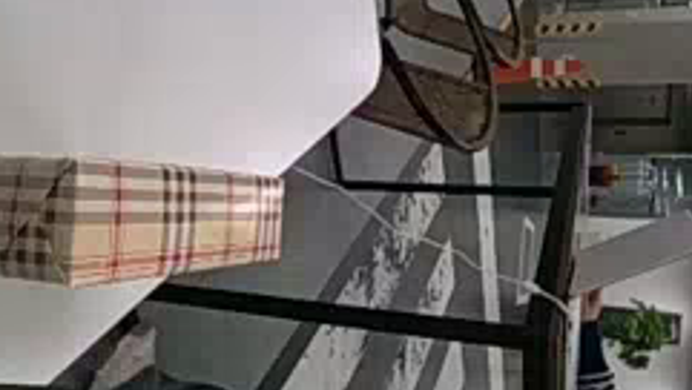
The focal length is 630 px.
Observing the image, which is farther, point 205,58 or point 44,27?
point 205,58

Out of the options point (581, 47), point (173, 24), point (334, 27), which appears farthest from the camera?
point (581, 47)

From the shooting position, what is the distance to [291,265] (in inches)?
85.07

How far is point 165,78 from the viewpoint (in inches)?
13.46

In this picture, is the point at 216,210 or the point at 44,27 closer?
the point at 216,210

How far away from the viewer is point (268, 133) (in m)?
0.438

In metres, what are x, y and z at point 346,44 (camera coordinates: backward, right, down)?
(-0.546, 0.001, -0.133)

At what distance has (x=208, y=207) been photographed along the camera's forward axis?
0.649 feet

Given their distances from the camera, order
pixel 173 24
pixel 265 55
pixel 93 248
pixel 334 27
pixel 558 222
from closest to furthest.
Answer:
pixel 93 248, pixel 173 24, pixel 265 55, pixel 334 27, pixel 558 222

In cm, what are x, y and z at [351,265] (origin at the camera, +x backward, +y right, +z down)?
(-262.0, 2.7, 29.1)

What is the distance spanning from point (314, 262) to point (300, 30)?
1875 millimetres

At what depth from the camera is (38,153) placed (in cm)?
27.2

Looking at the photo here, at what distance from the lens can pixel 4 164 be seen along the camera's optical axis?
0.161 metres

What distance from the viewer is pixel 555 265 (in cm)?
117.0

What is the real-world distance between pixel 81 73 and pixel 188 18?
0.085 metres

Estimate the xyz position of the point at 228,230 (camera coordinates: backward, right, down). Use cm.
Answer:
(-20.8, -3.9, 1.2)

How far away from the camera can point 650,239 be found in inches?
46.08

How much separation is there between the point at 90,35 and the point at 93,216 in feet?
0.556

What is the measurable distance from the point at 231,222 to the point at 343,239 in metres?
2.329

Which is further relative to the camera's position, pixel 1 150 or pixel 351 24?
pixel 351 24

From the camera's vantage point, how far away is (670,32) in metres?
5.719

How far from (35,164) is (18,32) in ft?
0.434

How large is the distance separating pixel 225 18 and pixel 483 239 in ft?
15.715
